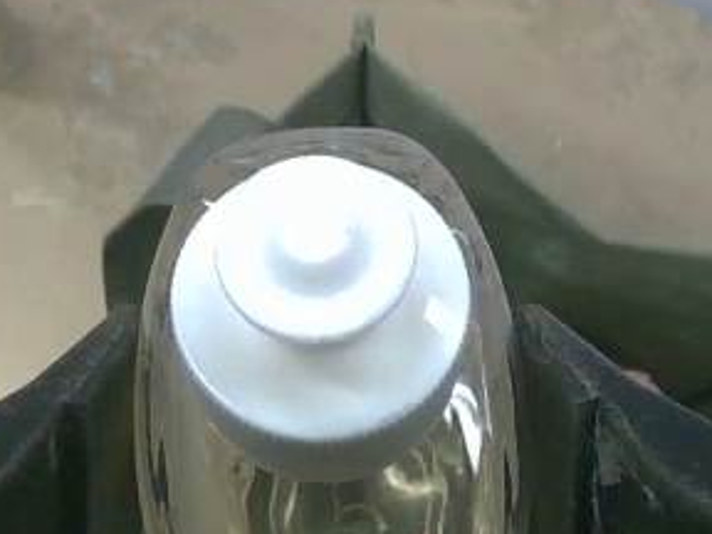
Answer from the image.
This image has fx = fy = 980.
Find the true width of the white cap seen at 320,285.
The white cap seen at 320,285: about 0.032 m.
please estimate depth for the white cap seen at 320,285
0.095 m from the camera.
